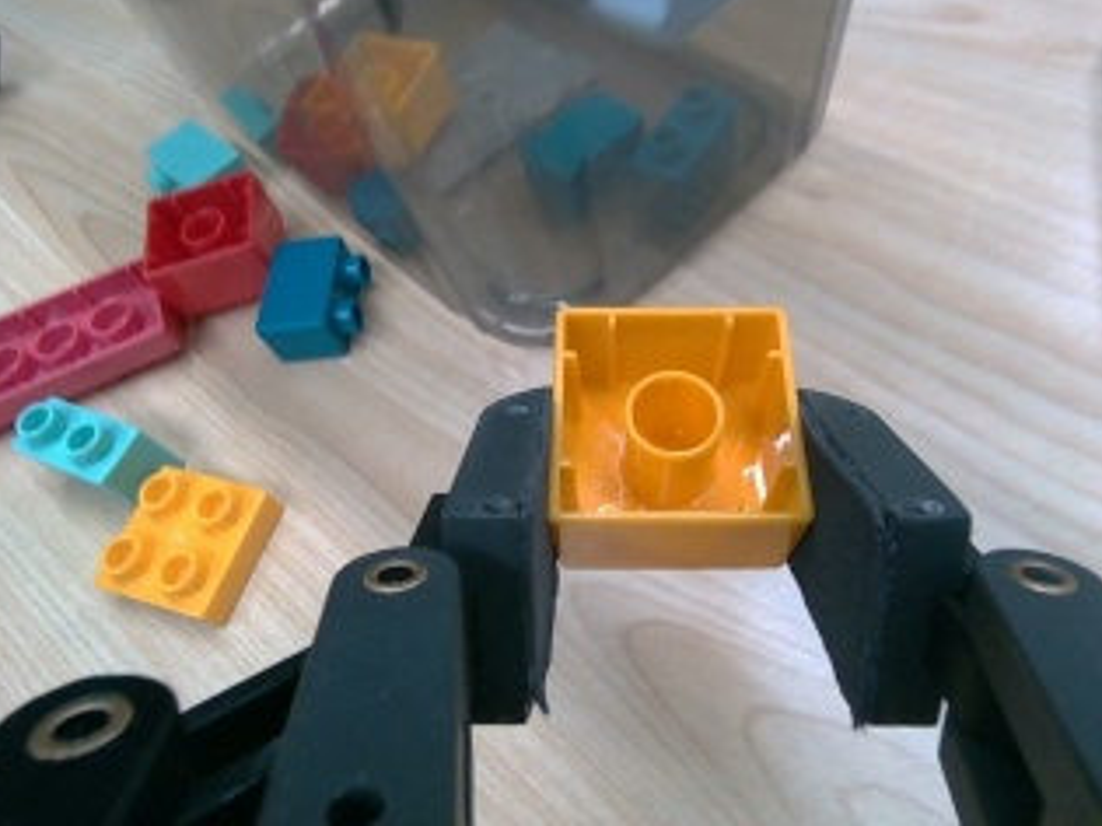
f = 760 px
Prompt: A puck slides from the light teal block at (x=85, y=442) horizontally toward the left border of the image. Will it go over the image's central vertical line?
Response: No.

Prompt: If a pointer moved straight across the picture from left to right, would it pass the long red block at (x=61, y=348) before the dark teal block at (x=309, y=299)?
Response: Yes.

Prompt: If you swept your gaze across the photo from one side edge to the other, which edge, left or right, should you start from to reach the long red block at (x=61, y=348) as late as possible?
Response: Right.

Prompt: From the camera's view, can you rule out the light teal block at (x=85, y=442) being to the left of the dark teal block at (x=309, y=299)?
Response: No.

